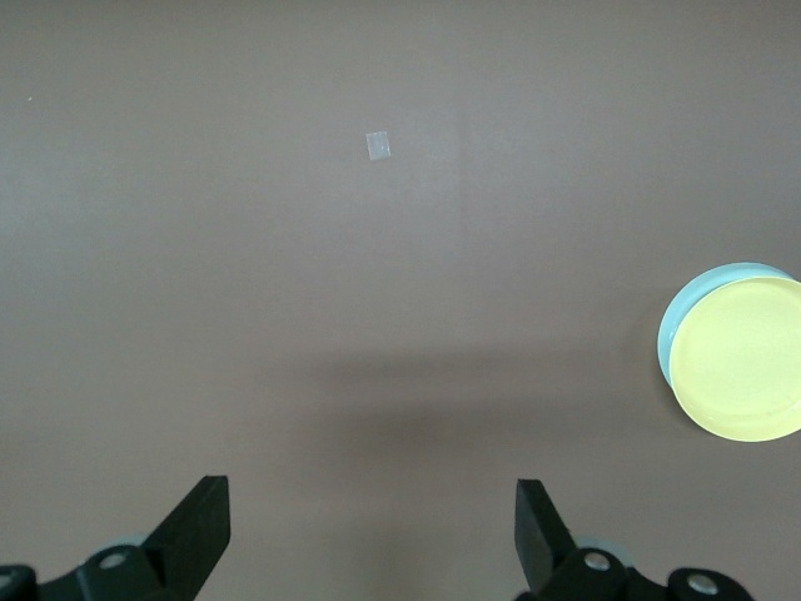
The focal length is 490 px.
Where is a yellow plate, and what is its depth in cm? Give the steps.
Location: (735, 353)
Endpoints: (735, 282), (735, 440)
Size in pixels = 440 - 282 = 158 px
Actual size ~ 18.1 cm
Distance = focal length * actual size / size in pixels = 490 * 18.1 / 158 = 56.1 cm
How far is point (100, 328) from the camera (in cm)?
60.5
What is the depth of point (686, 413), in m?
0.569
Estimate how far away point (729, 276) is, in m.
0.532
